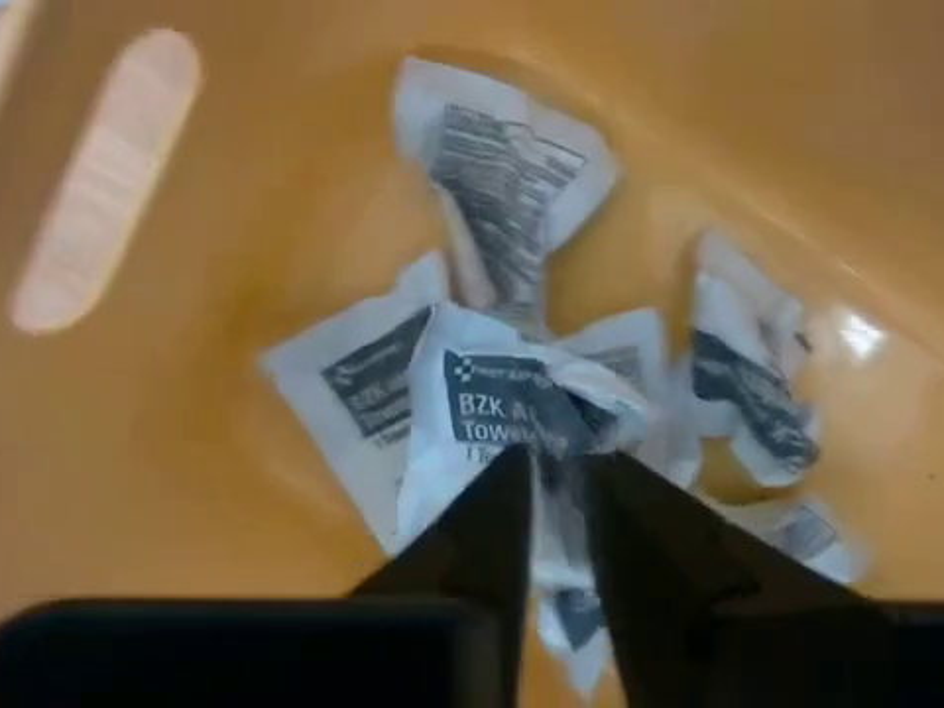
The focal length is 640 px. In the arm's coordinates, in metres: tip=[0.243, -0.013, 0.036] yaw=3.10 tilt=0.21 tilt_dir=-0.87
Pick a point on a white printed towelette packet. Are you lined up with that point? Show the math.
White printed towelette packet: at (520, 402)
Going straight down, the gripper lands at: (560, 429)
Offset right in the picture ≈ -0.008 m
Offset up in the picture ≈ 0.006 m
Picture right, in the arm's axes = (cos(yaw), sin(yaw)) = (cos(3.10), sin(3.10)) = (-0.999, 0.042)
Picture up, in the arm's axes = (-sin(yaw), cos(yaw)) = (-0.042, -0.999)
Move = offset right × picture right + offset up × picture up = -0.008 × (-0.999, 0.042) + 0.006 × (-0.042, -0.999) = (0.008, -0.006) m
New position = tip + move = (0.243, -0.013) + (0.008, -0.006) = (0.251, -0.019) m
Length of the move = √(0.008² + (-0.006)²) = 0.010 m
Lined up (within 0.02 m)? 0.010 < 0.02, so yes
